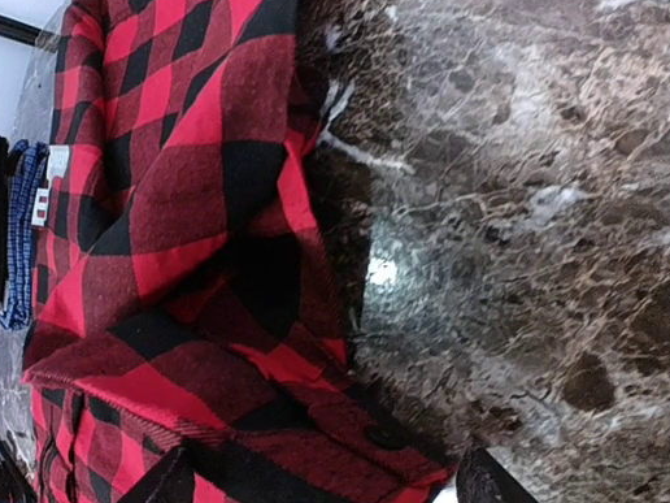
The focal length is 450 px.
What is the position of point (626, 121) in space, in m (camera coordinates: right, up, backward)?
(0.087, 0.038, -0.109)

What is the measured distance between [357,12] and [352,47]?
0.018 metres

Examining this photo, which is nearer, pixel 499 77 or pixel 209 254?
pixel 499 77

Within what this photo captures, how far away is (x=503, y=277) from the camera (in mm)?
129

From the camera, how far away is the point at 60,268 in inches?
12.22

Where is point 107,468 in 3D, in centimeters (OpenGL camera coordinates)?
(-15.4, -14.9, -25.1)

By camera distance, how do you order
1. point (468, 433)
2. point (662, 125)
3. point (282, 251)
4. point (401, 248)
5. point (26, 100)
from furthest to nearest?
point (26, 100), point (282, 251), point (401, 248), point (468, 433), point (662, 125)

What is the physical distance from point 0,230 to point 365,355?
1.500 ft

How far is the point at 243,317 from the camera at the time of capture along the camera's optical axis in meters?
0.176

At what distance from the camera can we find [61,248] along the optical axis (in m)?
0.304

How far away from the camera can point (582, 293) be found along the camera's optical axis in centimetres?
11.4

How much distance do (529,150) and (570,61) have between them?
0.110 feet

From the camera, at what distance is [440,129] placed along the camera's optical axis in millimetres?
147

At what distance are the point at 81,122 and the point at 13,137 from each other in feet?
1.569

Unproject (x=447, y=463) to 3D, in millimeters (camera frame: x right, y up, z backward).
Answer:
(37, -69, -132)

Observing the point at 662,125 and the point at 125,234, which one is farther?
the point at 125,234

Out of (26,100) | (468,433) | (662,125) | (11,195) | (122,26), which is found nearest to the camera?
(662,125)

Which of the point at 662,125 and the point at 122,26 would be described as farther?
the point at 122,26

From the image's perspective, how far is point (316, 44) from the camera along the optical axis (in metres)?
0.187

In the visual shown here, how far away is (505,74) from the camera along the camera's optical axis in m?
0.134

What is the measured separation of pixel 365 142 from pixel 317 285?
0.187 feet

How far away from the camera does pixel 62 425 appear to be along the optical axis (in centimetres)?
29.1

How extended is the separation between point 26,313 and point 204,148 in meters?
0.409
